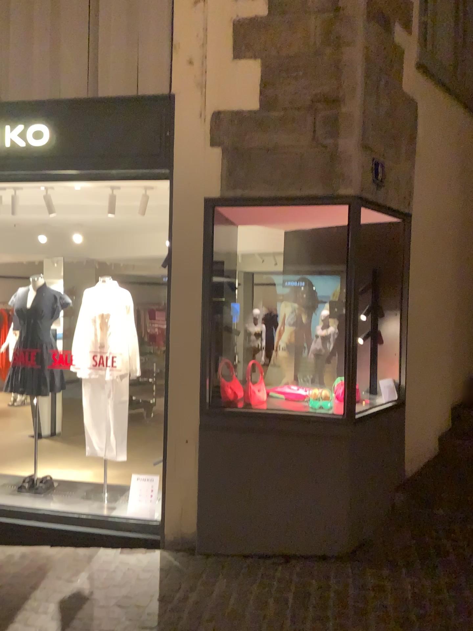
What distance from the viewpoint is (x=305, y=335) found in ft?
15.6

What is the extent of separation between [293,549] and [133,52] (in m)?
3.70

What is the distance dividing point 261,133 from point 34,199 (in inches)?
73.7

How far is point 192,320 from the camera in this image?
3.56 m

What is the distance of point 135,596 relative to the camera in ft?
9.75

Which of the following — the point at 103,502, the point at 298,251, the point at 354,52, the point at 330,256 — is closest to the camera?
the point at 354,52

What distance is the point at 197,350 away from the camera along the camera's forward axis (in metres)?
3.56

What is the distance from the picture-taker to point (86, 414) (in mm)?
4219

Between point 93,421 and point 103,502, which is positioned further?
point 93,421

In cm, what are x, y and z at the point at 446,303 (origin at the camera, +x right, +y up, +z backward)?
(183, 5, -458)

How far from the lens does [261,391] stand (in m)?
3.73

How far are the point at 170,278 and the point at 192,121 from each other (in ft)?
3.50

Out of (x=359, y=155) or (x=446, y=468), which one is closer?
(x=359, y=155)

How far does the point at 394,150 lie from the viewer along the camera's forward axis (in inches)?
150

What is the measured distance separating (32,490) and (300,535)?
2263 mm

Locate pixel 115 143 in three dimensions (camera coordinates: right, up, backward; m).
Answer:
(-0.83, 1.14, -3.64)

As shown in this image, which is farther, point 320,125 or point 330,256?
point 330,256

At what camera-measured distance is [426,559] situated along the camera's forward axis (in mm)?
3109

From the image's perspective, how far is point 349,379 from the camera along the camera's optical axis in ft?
11.1

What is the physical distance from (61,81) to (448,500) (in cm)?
426

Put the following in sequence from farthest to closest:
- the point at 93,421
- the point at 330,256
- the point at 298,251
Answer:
the point at 298,251
the point at 330,256
the point at 93,421

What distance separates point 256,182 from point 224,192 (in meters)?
0.22

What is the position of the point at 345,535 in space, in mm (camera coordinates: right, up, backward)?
(704, -1455, -3385)
